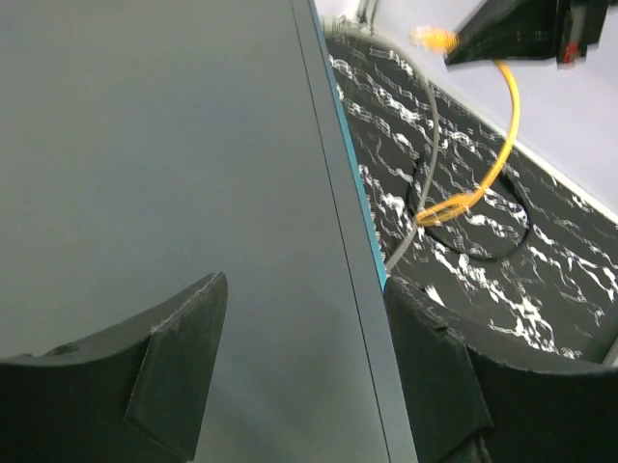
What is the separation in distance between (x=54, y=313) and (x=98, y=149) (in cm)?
10.8

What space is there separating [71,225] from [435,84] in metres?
0.70

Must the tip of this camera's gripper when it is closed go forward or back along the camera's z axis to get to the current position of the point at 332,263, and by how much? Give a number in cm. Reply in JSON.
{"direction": "forward", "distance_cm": 6.6}

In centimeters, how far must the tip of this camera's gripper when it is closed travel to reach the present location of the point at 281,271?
6.4

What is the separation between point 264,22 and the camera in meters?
0.31

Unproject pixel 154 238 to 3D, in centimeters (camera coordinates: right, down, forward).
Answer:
(-9.0, 0.2, 21.7)

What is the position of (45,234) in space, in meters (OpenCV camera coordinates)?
(-0.152, 0.000, 0.214)

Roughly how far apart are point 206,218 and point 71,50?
0.19 metres

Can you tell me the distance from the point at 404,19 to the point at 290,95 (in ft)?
2.00

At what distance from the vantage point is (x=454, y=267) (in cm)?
57.5

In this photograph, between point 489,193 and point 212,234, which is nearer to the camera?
point 212,234

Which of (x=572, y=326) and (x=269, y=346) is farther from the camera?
(x=572, y=326)

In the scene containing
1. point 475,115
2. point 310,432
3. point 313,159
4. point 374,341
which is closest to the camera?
point 310,432

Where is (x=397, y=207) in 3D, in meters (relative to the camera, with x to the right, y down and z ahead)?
(0.140, -0.044, 0.607)

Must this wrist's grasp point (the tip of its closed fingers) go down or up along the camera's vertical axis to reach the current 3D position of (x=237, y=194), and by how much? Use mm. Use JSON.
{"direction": "up", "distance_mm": 44}

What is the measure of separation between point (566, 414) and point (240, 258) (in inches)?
7.10

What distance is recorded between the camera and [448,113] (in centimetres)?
69.7

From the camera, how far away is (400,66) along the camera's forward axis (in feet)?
2.40

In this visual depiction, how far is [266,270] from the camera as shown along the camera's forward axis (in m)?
0.21

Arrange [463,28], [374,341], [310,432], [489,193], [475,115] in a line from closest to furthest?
1. [310,432]
2. [374,341]
3. [463,28]
4. [489,193]
5. [475,115]

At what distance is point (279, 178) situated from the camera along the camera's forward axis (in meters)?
0.24

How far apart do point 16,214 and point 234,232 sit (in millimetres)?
128

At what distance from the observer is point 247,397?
180 millimetres

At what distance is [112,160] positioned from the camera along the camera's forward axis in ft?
0.79

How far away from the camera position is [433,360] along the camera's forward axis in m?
0.09

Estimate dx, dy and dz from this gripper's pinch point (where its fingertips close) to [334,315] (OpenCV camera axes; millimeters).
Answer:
(15, 24, 52)
